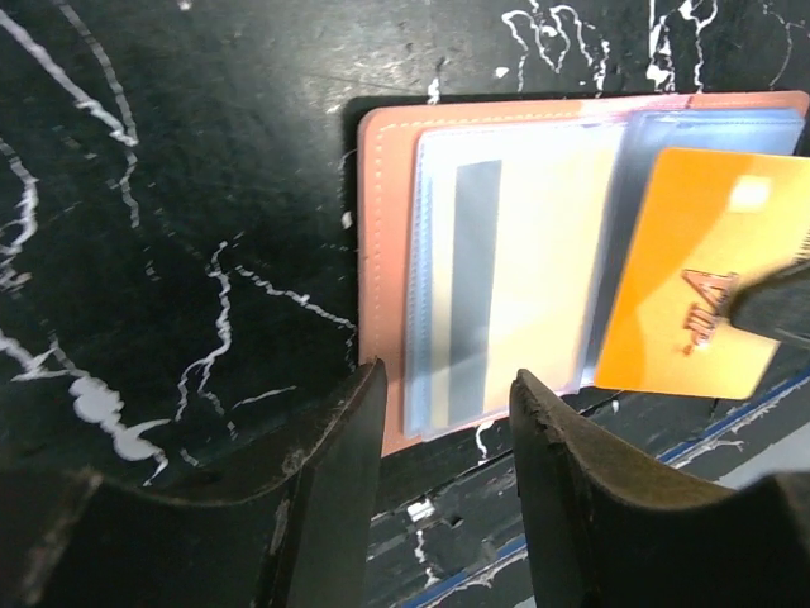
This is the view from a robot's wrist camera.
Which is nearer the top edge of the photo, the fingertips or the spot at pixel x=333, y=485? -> The fingertips are nearer the top of the photo than the spot at pixel x=333, y=485.
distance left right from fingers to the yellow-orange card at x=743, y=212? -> The TCP must translate sideways to align with the yellow-orange card at x=743, y=212, by 3.2 in to the right.
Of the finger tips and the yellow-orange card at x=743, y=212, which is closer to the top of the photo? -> The yellow-orange card at x=743, y=212 is nearer the top of the photo than the finger tips.
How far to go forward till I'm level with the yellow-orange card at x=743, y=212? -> Moving straight along its axis, the tool tip reaches the level of the yellow-orange card at x=743, y=212 after 1.2 in.
